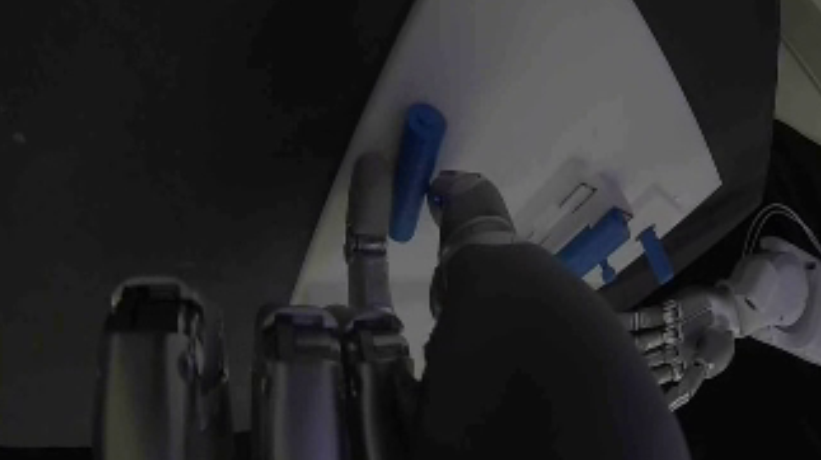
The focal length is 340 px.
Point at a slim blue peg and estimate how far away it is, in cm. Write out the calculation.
Position in the image: (418, 163)
Edge pixels: (401, 243), (428, 106)
Size in the image = √((428 - 401)² + (243 - 106)²) = 140 px
True size ≈ 5.0 cm
Depth = focal length × true size / size in the image = 340 × 5.0 / 140 = 12.1 cm
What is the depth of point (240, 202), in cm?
12.7
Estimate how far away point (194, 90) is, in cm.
8.7
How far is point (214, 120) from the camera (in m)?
0.098
